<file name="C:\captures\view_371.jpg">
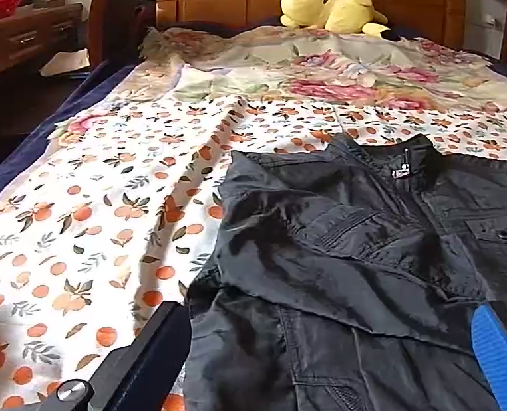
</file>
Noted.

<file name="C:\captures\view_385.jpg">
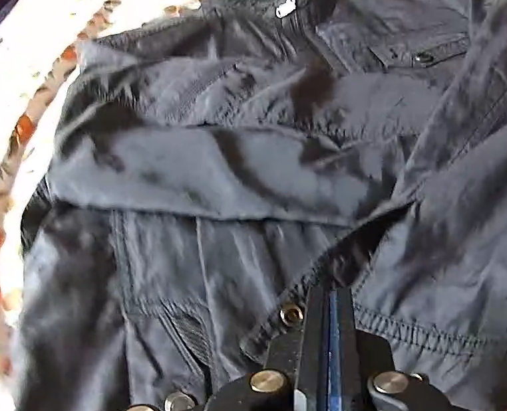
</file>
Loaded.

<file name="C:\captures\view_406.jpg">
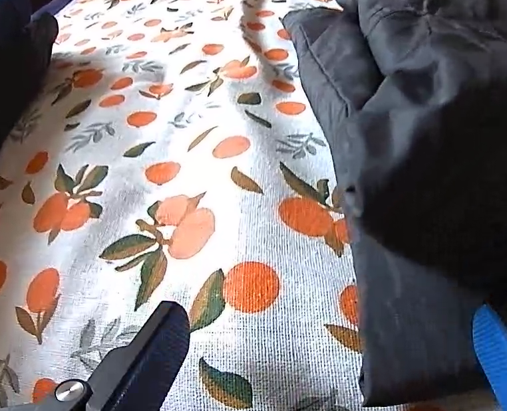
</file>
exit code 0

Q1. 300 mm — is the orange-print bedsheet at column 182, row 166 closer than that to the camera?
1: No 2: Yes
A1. 2

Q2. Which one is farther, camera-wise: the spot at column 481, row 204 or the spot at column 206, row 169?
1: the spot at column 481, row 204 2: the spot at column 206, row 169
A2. 2

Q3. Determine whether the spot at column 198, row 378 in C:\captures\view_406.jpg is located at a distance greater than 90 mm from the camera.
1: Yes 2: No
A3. 1

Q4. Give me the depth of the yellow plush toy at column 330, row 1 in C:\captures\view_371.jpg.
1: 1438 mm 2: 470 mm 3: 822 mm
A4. 1

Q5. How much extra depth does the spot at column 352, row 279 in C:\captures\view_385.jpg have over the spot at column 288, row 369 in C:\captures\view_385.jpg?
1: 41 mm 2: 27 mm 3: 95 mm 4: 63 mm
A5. 3

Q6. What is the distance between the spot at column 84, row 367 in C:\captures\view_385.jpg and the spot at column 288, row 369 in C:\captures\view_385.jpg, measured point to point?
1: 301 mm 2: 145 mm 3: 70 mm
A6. 2

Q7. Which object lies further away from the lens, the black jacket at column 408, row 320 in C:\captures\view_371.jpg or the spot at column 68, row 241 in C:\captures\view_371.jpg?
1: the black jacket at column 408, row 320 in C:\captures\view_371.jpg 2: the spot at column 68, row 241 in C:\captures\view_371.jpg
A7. 2

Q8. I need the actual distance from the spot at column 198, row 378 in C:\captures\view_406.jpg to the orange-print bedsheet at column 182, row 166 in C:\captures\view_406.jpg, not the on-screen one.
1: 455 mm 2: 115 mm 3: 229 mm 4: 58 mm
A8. 2

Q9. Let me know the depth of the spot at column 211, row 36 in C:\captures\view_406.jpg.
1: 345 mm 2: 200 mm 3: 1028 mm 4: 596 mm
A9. 1

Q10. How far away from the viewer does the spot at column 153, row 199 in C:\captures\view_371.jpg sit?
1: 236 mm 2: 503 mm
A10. 2

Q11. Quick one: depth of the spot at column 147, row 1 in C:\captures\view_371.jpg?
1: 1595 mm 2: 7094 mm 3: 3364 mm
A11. 1

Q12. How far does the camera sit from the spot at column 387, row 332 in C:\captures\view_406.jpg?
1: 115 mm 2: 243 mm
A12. 1

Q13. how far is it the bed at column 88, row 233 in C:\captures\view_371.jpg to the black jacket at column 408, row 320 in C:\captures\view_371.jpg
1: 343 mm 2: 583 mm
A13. 1

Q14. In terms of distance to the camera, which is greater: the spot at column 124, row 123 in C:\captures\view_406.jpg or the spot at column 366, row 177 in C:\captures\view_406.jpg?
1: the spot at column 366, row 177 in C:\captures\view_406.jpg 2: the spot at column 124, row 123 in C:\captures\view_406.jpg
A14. 2

